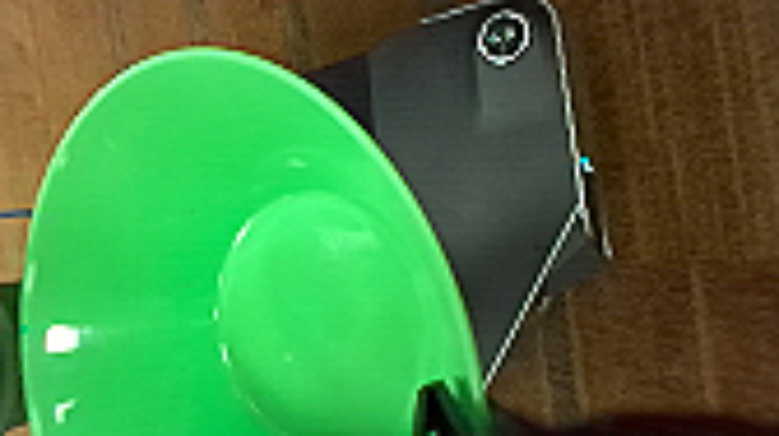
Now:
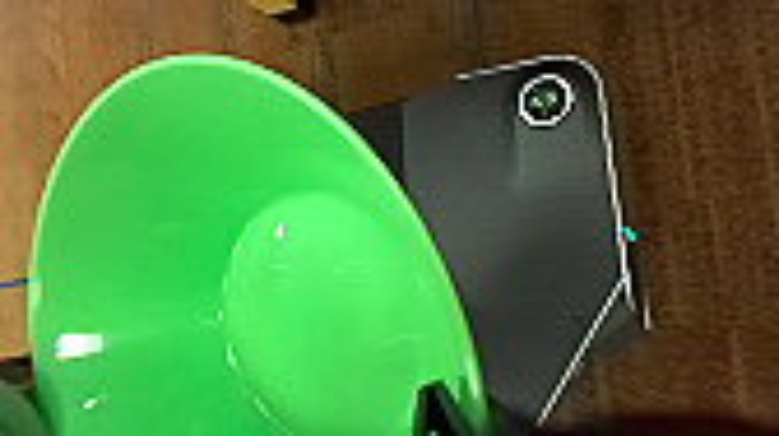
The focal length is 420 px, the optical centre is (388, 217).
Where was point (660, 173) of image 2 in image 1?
[625, 118]
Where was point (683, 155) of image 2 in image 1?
[646, 98]
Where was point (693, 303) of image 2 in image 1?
[656, 242]
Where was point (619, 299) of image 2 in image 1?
[577, 224]
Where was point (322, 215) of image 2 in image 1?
moved
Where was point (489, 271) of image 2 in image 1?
[456, 208]
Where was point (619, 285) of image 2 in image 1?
[577, 209]
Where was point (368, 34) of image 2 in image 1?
out of view
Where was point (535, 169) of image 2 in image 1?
[496, 106]
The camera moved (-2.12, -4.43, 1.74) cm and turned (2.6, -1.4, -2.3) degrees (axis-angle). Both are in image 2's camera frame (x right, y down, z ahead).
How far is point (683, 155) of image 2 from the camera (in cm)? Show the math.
In image 1: (646, 98)
Lens distortion: small
Corrected for the turn = (646, 98) rotated by (-2.6, 1.4, 2.3) degrees = (662, 127)
Parallax in y = 127 - 155 = -28 px
Pixels from centre = 127 - 217 = -90 px
Depth = (focal length * move down - pixels from centre * move ahead) / parallax = (420 * (-4.43) - (-90) * 1.74) / (-28) = (-1860.6 - (-156.6)) / (-28) = -1704 / (-28) = 60.9 cm
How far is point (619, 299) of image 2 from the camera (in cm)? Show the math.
In image 1: (577, 224)
Lens distortion: small
Corrected for the turn = (577, 224) rotated by (-2.6, 1.4, 2.3) degrees = (589, 251)
Parallax in y = 251 - 299 = -48 px
Pixels from centre = 251 - 217 = 34 px
Depth = (focal length * move down - pixels from centre * move ahead) / parallax = (420 * (-4.43) - 34 * 1.74) / (-48) = (-1860.6 - 59.16) / (-48) = -1919.76 / (-48) = 40.0 cm
